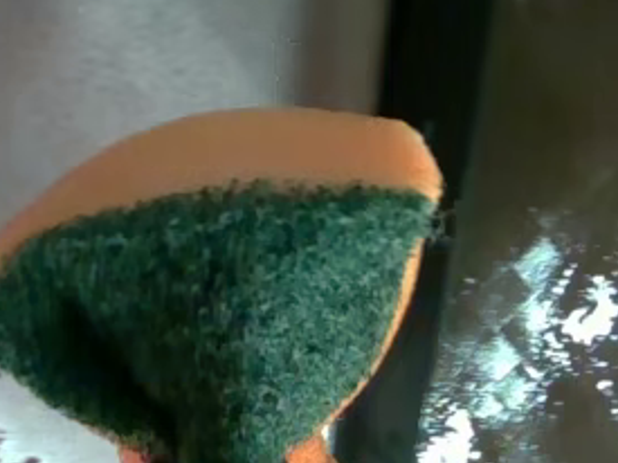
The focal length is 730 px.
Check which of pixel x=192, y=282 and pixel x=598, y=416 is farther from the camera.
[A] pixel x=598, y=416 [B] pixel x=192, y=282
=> [A]
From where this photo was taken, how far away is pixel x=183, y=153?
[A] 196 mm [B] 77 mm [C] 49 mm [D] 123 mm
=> [B]
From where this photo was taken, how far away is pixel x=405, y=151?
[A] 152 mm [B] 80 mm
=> [B]
